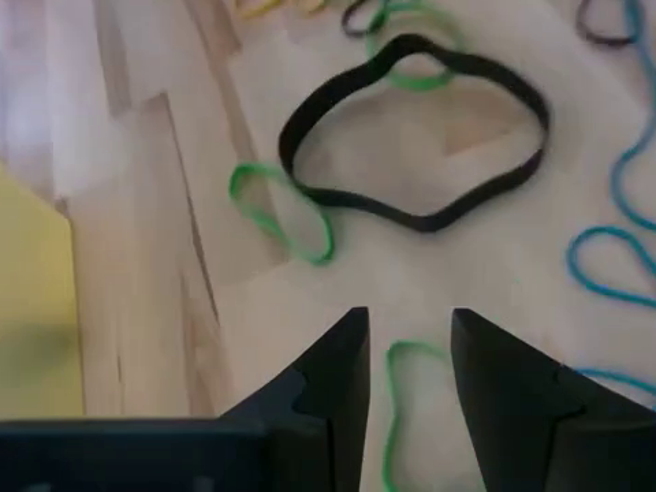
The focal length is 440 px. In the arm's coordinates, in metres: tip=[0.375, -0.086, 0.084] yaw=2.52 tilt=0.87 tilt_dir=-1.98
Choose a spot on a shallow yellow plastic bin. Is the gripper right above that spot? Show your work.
Shallow yellow plastic bin: pixel (4, 330)
Where the gripper would land: (445, 386)
Gap right in the image ≈ -0.178 m
Gap up in the image ≈ 0.022 m
Image right, in the arm's axes = (cos(yaw), sin(yaw)) = (cos(2.52), sin(2.52)) = (-0.813, 0.582)
Image up, in the arm's axes = (-sin(yaw), cos(yaw)) = (-0.582, -0.813)
Move = gap right × image right + gap up × image up = -0.178 × (-0.813, 0.582) + 0.022 × (-0.582, -0.813) = (0.132, -0.121) m
Target = tip + move = (0.375, -0.086) + (0.132, -0.121) = (0.507, -0.207) m
Distance to move = √(0.132² + (-0.121)²) = 0.179 m
Lined up (within 0.02 m)? 0.179 ≥ 0.02, so no
